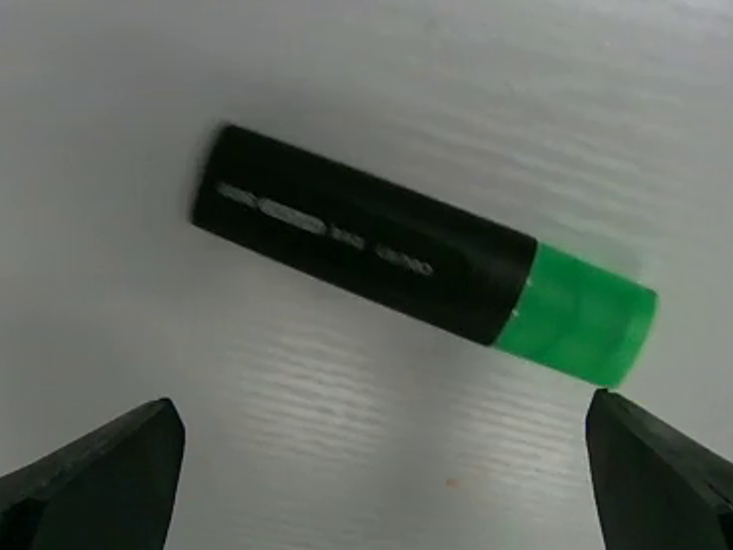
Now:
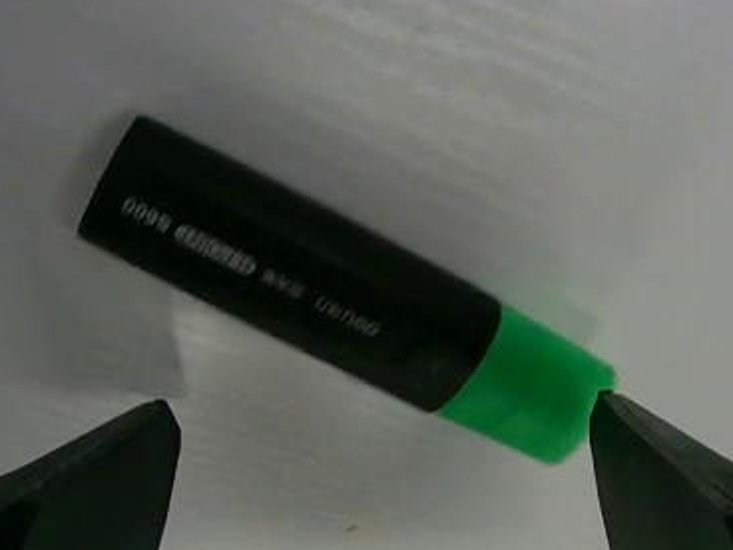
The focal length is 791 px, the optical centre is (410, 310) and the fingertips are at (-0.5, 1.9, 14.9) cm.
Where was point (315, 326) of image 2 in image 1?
[380, 273]
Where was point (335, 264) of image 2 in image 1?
[391, 219]
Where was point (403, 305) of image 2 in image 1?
[448, 247]
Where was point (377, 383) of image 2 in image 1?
[440, 325]
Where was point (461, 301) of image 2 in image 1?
[497, 240]
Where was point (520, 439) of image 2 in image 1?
[572, 362]
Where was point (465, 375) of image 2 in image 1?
[510, 305]
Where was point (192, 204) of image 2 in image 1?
[270, 183]
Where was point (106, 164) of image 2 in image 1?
[206, 163]
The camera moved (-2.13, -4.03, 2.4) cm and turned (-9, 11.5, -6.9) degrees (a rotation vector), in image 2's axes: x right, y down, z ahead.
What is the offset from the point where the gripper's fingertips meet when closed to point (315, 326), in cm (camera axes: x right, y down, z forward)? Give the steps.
Same point in image 1: (380, 273)
Lens distortion: small
Corrected for the turn = (380, 273) rotated by (9, -11.5, 6.9) degrees = (228, 130)
Parallax in y = 130 − 326 = -196 px
Pixels from centre = 130 − 310 = -180 px
Depth = (focal length × move down − pixels from centre × move ahead) ÷ parallax = (791 × (-4.03) − (-180) × 2.4) ÷ (-196) = (-3187.73 − (-432)) ÷ (-196) = -2755.73 ÷ (-196) = 14.1 cm
Right of the camera = (x − centre x) × depth ÷ focal length = (315 − 410) × 14.1 ÷ 791 = -1.7 cm
Down from the camera = (y − centre y) × depth ÷ focal length = (326 − 310) × 14.1 ÷ 791 = 0.3 cm
From the fingertips = (right, down, depth) − fingertips = (-1.7, 0.3, 14.1) − (-0.5, 1.9, 14.9) = (-1.2, -1.6, -0.8) cm
Between the fingers? maybe
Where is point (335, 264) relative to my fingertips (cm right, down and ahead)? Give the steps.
Same point in image 1: (391, 219)
Lens distortion: small
Corrected for the turn = (391, 219) rotated by (9, -11.5, 6.9) degrees = (246, 74)
Parallax in y = 74 − 264 = -190 px
Pixels from centre = 74 − 310 = -236 px
Depth = (focal length × move down − pixels from centre × move ahead) ÷ parallax = (791 × (-4.03) − (-236) × 2.4) ÷ (-190) = (-3187.73 − (-566.4)) ÷ (-190) = -2621.33 ÷ (-190) = 13.8 cm
Right of the camera = (x − centre x) × depth ÷ focal length = (335 − 410) × 13.8 ÷ 791 = -1.3 cm
Down from the camera = (y − centre y) × depth ÷ focal length = (264 − 310) × 13.8 ÷ 791 = -0.8 cm
From the fingertips = (right, down, depth) − fingertips = (-1.3, -0.8, 13.8) − (-0.5, 1.9, 14.9) = (-0.8, -2.7, -1.1) cm
Between the fingers? no
